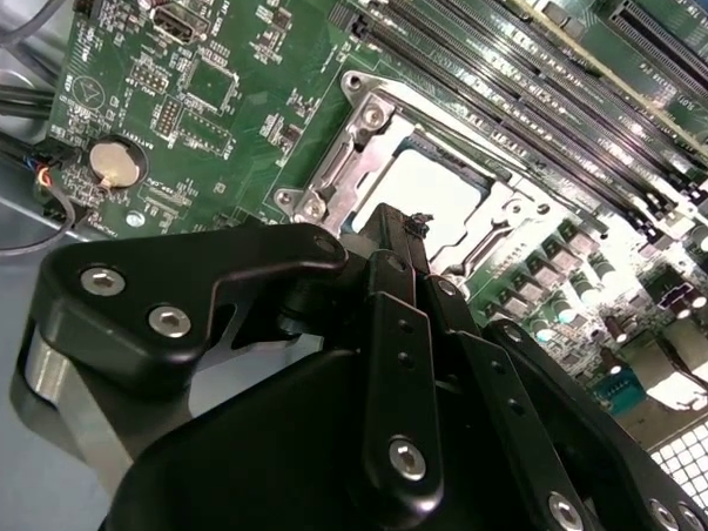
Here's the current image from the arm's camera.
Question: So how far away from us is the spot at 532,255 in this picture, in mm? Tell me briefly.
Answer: 208 mm.

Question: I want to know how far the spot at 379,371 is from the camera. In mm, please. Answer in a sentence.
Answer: It's 77 mm away.

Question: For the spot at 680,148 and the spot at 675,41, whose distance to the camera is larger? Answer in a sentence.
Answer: The farther one is the spot at 680,148.

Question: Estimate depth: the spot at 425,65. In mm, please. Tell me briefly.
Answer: Roughly 162 mm.

